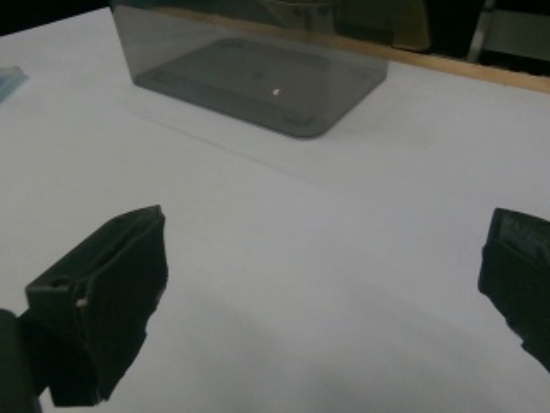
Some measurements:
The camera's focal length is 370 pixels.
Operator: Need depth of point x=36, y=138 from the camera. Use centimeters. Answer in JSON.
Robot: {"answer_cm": 30.9}
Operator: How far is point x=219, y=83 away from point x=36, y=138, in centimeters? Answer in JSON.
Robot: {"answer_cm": 15.6}
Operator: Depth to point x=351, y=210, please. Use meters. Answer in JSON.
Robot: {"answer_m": 0.233}
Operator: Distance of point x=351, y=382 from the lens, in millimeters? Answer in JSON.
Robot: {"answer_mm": 155}
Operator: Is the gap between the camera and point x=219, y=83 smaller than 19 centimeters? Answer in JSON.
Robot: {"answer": false}
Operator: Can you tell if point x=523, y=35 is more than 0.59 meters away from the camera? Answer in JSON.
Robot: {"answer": true}
